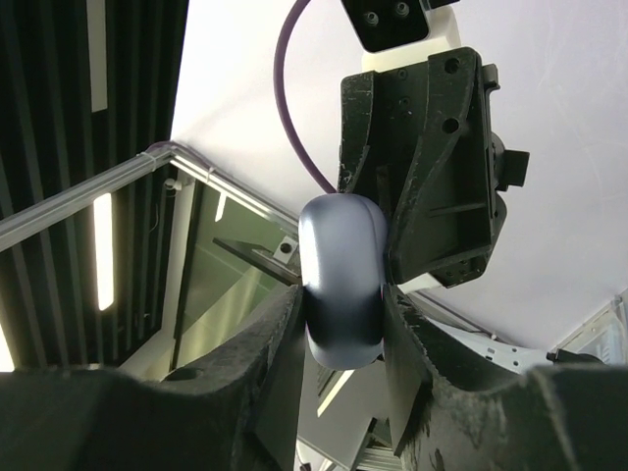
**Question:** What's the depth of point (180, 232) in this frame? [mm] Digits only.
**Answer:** 3574

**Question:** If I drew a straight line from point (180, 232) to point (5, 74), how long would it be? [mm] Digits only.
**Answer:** 1929

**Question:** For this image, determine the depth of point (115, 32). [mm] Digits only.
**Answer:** 2086

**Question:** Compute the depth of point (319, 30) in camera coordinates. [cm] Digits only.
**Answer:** 69.2

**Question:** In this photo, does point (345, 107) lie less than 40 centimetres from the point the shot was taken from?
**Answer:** yes

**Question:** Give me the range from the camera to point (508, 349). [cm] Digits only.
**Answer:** 48.1

